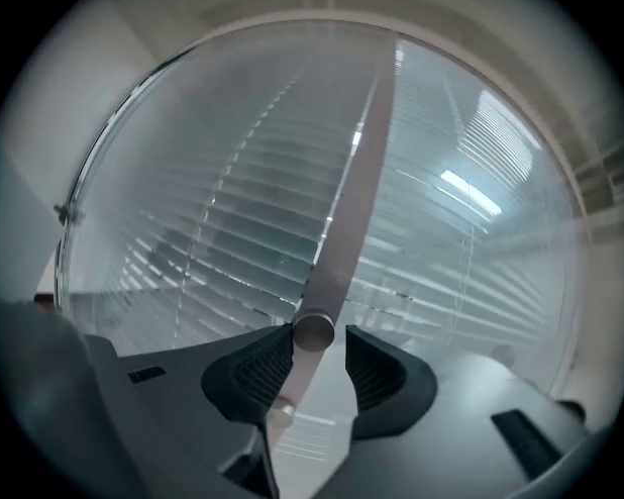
Q: From the viewpoint of this shot, is the wand at x=342, y=223 under 7cm away? Yes or no?
A: no
Q: Estimate how far from the lens the spot at x=193, y=196 is. (Unit: centimeters) Just the number.
A: 19.2
Q: Give me the depth of the spot at x=285, y=303. (Unit: centimeters) Just the number.
A: 17.1
Q: Compare the depth of the spot at x=251, y=315 and the spot at x=200, y=126. Which is farther?
A: spot at x=200, y=126
Q: Depth to the spot at x=454, y=285, please. (Unit: centimeters) Just the number.
A: 16.4
Q: how far is the spot at x=215, y=324 from the wand at x=342, y=223 in real life
(Unit: centimeters) Just the number.
A: 20.5
Q: Give the 3D distance separating the spot at x=454, y=285 and the spot at x=251, y=315. (Unit: centimeters) Just the number.
A: 27.7
